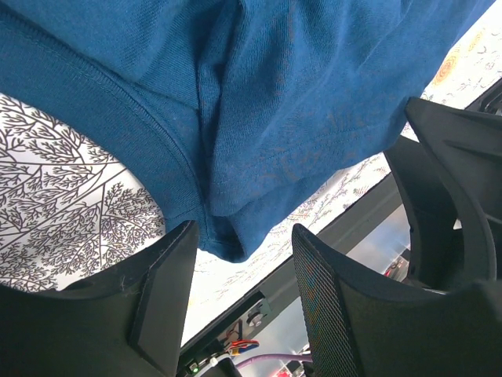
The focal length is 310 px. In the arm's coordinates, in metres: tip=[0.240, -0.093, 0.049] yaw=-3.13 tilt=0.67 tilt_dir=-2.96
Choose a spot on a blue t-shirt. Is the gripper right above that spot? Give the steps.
Blue t-shirt: pixel (298, 101)
Spot straight below the gripper: (219, 205)
Error right in the image: about 0.048 m
Error up in the image: about 0.044 m
Image right, in the arm's axes = (cos(yaw), sin(yaw)) = (cos(-3.13), sin(-3.13)) = (-1.000, -0.012)
Image up, in the arm's axes = (-sin(yaw), cos(yaw)) = (0.012, -1.000)
Move = error right * image right + error up * image up = 0.048 * (-1.000, -0.012) + 0.044 * (0.012, -1.000) = (-0.047, -0.045) m
Target = tip + move = (0.240, -0.093) + (-0.047, -0.045) = (0.193, -0.138) m
Distance to move = sqrt((-0.047)^2 + (-0.045)^2) = 0.065 m
Lined up (within 0.02 m)? 0.065 >= 0.02, so no
